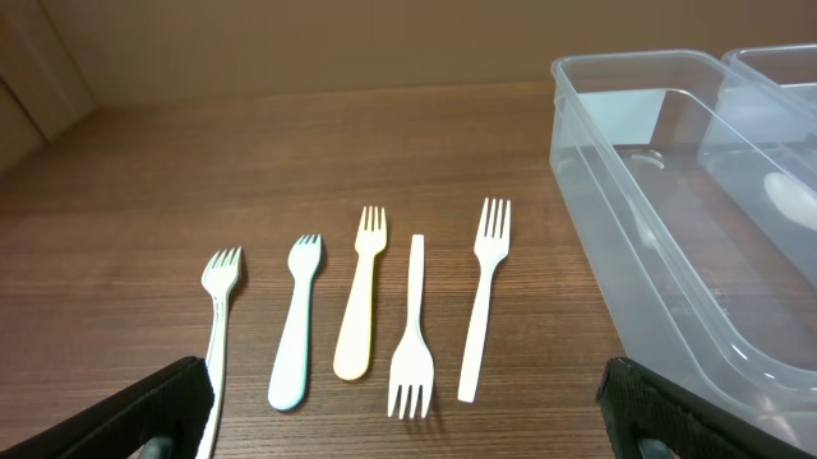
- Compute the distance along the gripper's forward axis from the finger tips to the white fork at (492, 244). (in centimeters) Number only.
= 22.6
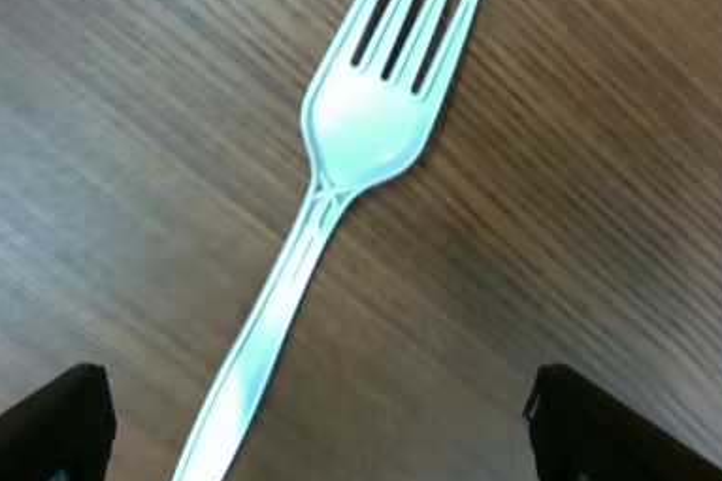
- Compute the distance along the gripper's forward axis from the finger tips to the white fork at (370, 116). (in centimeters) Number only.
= 5.4
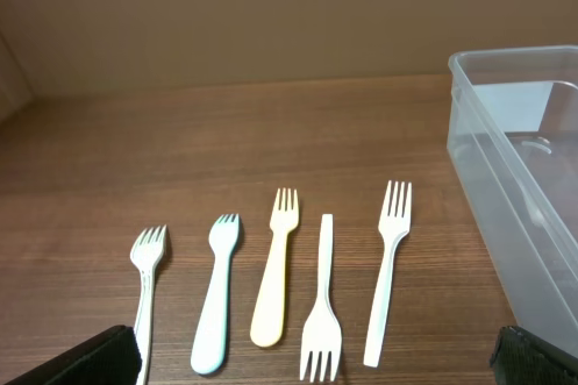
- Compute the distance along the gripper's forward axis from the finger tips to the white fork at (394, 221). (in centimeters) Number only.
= 22.8
